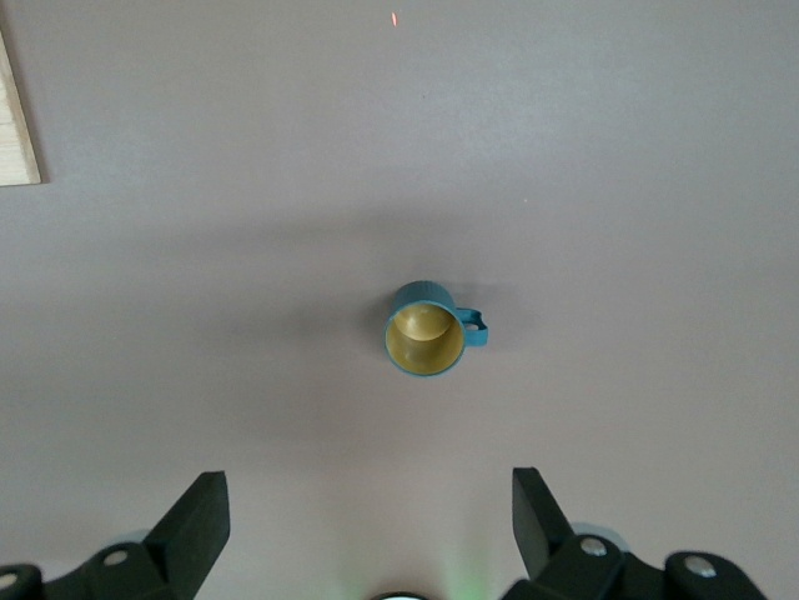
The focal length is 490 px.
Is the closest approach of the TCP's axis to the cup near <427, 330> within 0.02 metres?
No.
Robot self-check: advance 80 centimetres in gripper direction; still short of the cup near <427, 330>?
No.
